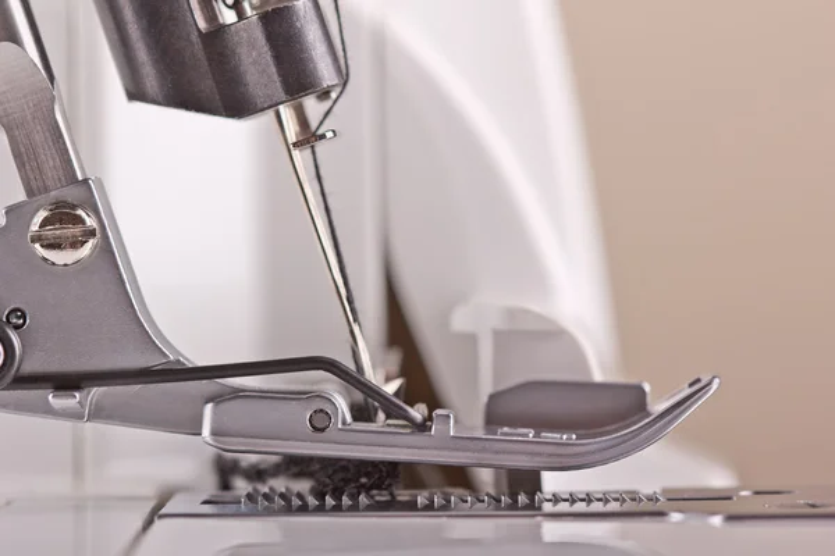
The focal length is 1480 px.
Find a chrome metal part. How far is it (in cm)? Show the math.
Pixel: (437, 439)
Edges: (203, 431), (692, 410)
Span in the image = sqrt((692 - 203)^2 + (431 - 410)^2) = 489 px
Physical span: about 4.1 cm
Depth = focal length * physical span / span in the image = 1480 * 4.1 / 489 = 12.4 cm
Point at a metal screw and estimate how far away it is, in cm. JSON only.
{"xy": [63, 234], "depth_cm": 12.2}
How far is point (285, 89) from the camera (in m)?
0.12
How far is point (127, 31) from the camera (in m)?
0.12
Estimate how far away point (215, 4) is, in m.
0.12
